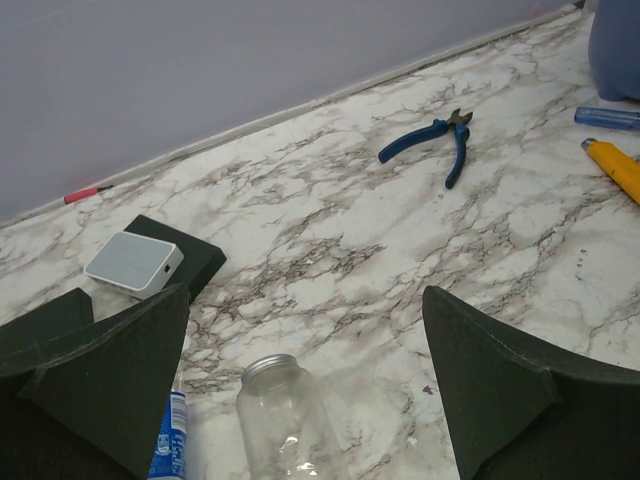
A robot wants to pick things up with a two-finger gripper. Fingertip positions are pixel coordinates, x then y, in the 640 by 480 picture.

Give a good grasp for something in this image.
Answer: [[446, 143], [476, 143]]

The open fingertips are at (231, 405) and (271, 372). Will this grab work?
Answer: No

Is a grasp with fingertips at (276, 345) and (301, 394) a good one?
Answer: Yes

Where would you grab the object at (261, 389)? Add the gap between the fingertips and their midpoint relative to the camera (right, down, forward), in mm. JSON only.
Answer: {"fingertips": [[267, 347], [284, 405]], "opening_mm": 61, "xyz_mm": [-45, 123, 371]}

